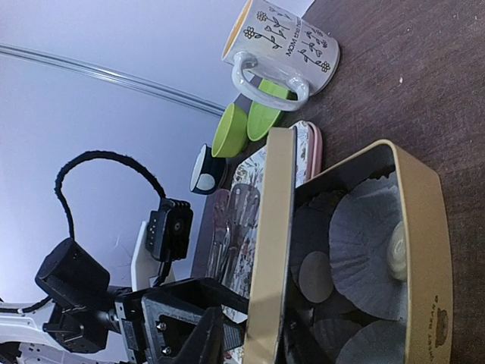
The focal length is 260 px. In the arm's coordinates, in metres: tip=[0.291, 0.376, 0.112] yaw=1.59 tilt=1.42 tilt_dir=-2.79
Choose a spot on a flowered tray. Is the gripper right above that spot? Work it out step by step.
Flowered tray: at (250, 172)
Where the gripper would land: (393, 318)
Gap right in the image ~ -0.159 m
Gap up in the image ~ 0.277 m
Image right, in the arm's axes = (cos(yaw), sin(yaw)) = (cos(1.59), sin(1.59)) = (-0.019, 1.000)
Image up, in the arm's axes = (-sin(yaw), cos(yaw)) = (-1.000, -0.019)
Move = gap right * image right + gap up * image up = -0.159 * (-0.019, 1.000) + 0.277 * (-1.000, -0.019) = (-0.274, -0.164) m
Target = tip + move = (0.291, 0.376) + (-0.274, -0.164) = (0.017, 0.212) m
Length of the move = sqrt((-0.274)**2 + (-0.164)**2) = 0.319 m
Lined up (within 0.02 m)? 0.319 >= 0.02, so no
